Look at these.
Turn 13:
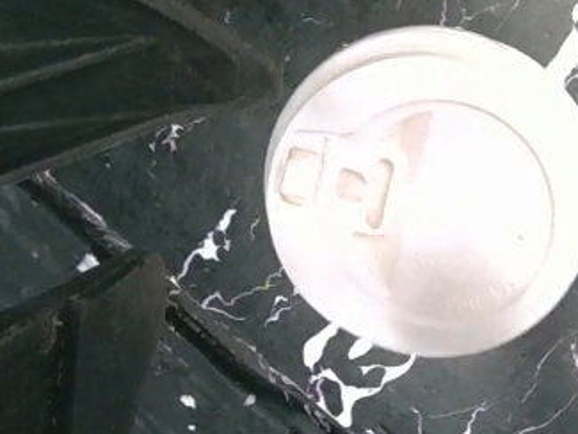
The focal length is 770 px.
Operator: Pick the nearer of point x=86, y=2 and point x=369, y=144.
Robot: point x=86, y=2
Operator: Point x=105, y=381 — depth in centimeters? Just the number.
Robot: 13.0
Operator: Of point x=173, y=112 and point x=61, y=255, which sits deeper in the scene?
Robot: point x=61, y=255
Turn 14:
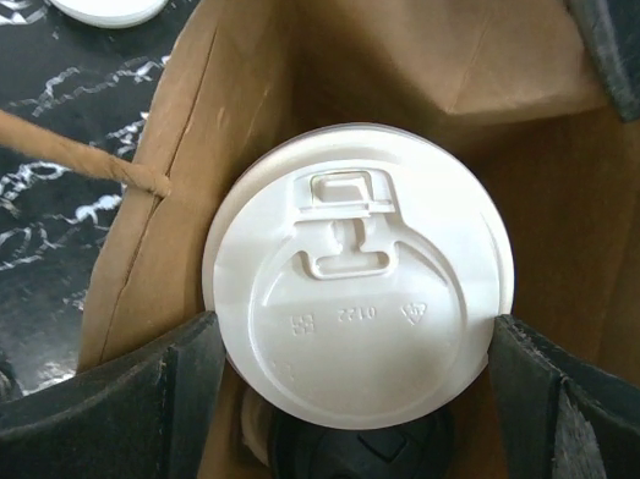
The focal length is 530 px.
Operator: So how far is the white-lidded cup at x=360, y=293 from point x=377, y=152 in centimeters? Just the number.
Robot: 3.7
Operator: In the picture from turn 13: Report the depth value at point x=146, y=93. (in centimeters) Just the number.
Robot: 17.8
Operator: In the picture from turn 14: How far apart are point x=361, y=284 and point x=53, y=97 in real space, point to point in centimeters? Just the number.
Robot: 32.0
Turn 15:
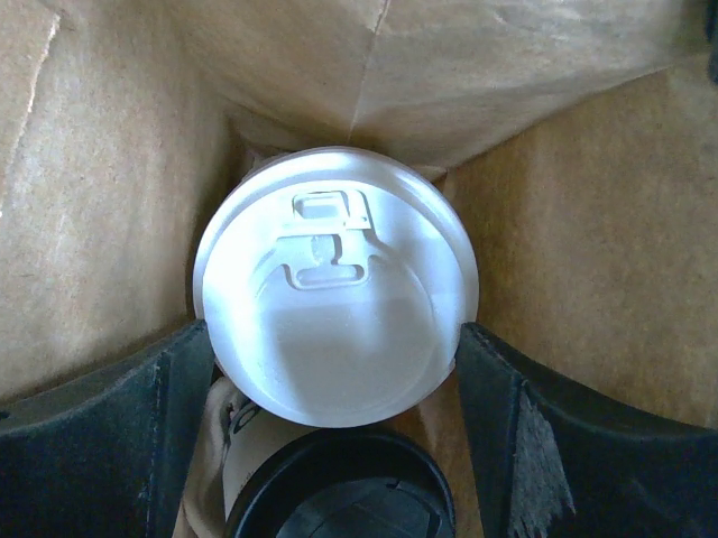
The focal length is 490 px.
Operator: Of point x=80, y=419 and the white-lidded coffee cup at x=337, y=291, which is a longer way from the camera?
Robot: white-lidded coffee cup at x=337, y=291
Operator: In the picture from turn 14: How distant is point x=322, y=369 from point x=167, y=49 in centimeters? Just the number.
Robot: 32.5
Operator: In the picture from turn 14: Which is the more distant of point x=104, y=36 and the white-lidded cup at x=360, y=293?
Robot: point x=104, y=36
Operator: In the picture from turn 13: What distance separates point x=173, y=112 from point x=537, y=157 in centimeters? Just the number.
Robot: 9.3
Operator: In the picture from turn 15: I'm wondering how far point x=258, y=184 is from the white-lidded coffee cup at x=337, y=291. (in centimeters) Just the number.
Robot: 3.7
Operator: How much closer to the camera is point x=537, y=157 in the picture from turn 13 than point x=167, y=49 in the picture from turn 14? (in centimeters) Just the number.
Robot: 20.4
